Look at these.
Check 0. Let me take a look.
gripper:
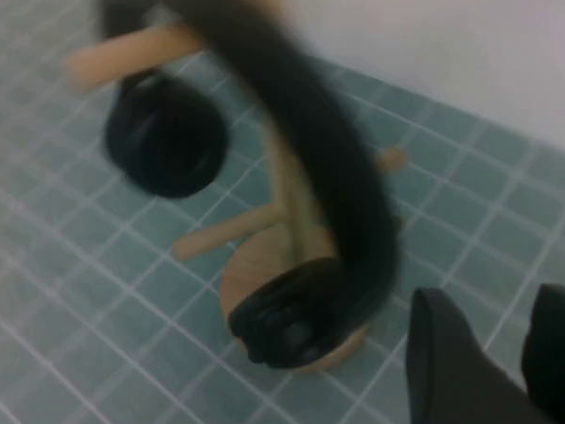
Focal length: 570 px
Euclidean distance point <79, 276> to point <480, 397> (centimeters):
43.0
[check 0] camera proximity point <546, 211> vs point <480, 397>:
point <480, 397>
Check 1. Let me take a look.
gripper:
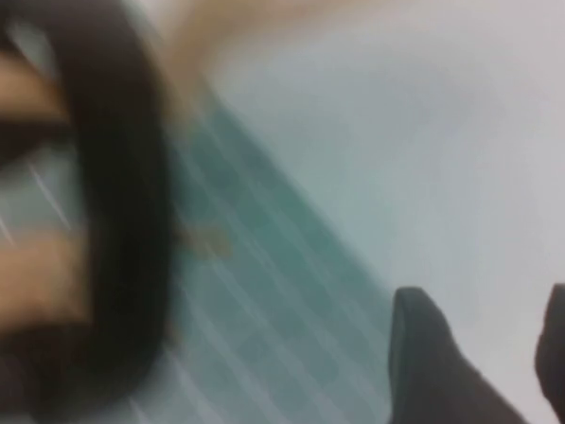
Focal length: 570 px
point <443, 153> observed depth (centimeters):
42.0
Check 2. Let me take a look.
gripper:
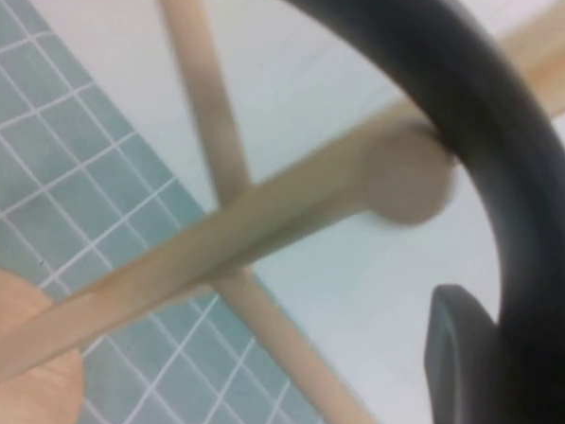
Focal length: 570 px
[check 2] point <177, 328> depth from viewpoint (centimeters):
44.8
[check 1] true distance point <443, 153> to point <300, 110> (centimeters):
11.0
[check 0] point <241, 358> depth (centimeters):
41.0
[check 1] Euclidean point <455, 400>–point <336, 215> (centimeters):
37.3
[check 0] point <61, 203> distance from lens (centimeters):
50.7
